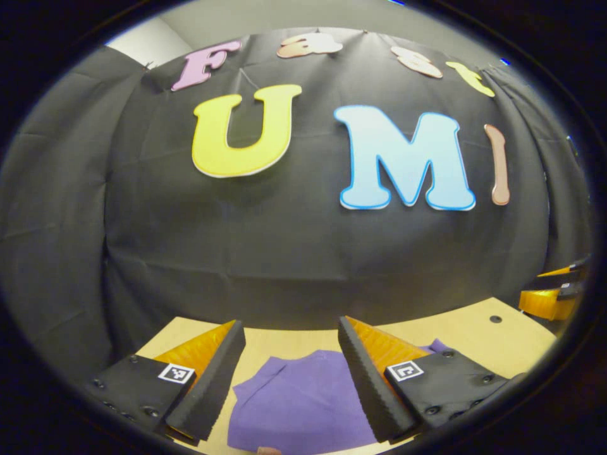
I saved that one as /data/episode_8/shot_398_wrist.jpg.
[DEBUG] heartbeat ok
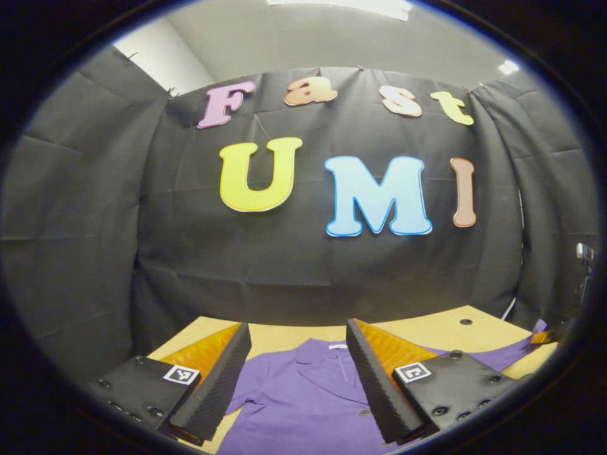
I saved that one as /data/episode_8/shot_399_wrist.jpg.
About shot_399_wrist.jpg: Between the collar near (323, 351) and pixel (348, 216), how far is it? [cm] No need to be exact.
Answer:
around 51 centimeters
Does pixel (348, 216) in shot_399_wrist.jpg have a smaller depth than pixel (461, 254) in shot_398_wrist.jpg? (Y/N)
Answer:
N
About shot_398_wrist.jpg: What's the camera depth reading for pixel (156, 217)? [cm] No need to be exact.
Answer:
around 52 centimeters
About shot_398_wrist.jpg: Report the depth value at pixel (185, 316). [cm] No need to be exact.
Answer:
around 55 centimeters
